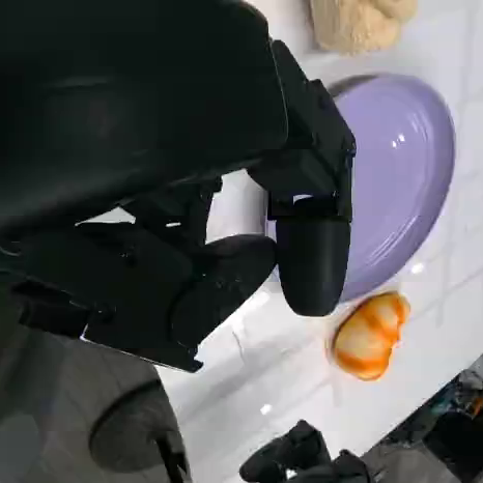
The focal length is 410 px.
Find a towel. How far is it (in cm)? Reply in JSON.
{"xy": [357, 23], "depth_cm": 22.5}
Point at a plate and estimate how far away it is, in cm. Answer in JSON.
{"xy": [398, 171], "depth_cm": 35.9}
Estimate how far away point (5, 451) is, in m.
0.34
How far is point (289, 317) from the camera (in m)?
0.38
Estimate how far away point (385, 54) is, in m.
0.30
